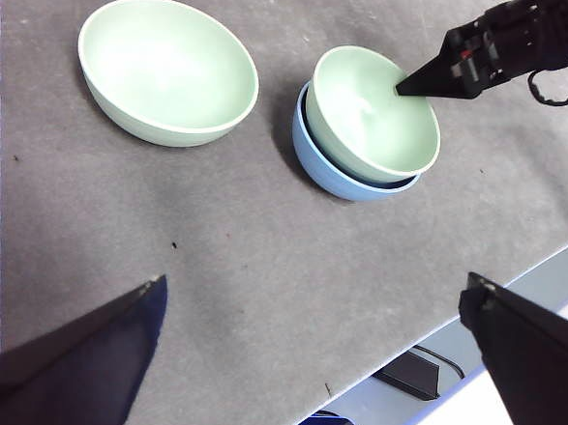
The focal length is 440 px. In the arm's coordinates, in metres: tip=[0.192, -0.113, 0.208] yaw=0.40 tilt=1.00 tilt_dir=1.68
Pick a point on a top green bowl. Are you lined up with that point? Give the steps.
Top green bowl: at (168, 73)
Going straight down, the gripper lands at: (187, 398)
Gap right in the picture ≈ -0.062 m
Gap up in the picture ≈ 0.266 m
Picture right, in the arm's axes = (cos(yaw), sin(yaw)) = (cos(0.40), sin(0.40)) = (0.921, 0.389)
Picture up, in the arm's axes = (-sin(yaw), cos(yaw)) = (-0.389, 0.921)
Move = gap right * picture right + gap up * picture up = -0.062 * (0.921, 0.389) + 0.266 * (-0.389, 0.921) = (-0.161, 0.221) m
New position = tip + move = (0.192, -0.113) + (-0.161, 0.221) = (0.031, 0.108) m
Length of the move = sqrt((-0.161)^2 + 0.221^2) = 0.273 m
Lined up (within 0.02 m)? 0.273 >= 0.02, so no
